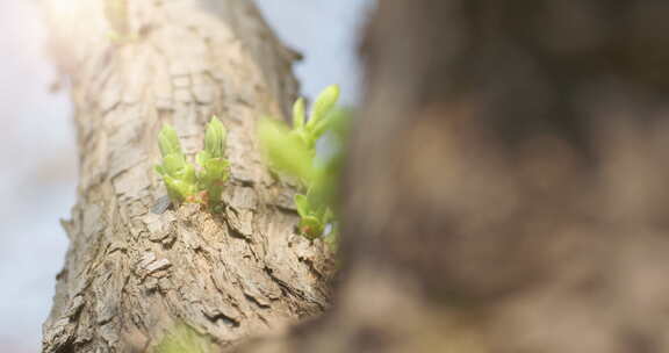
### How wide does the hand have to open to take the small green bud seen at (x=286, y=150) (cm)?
1 centimetre

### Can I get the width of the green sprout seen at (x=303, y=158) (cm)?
2 centimetres

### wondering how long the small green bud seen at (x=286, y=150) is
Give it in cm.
2 centimetres

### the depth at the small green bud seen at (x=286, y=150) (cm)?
26 centimetres

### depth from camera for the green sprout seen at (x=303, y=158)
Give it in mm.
265 millimetres

